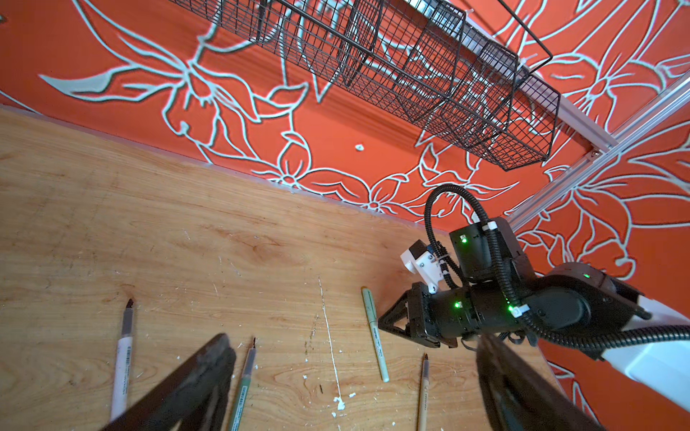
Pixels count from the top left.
Prompt: Would the gripper's fingertips need to travel 600 mm or less in a straight line to reach the light green pen at [367, 297]? Answer in JSON.
Response: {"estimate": true}

Prompt: Which 3D move takes the tan pen at [425, 369] to the light green pen at [367, 297], stated as camera left/right, up/down and forward/back distances? Give it in mm. No need to be exact. Use signs: + is right and down and forward. Answer in JSON.
Response: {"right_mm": -93, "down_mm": -98, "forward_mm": 43}

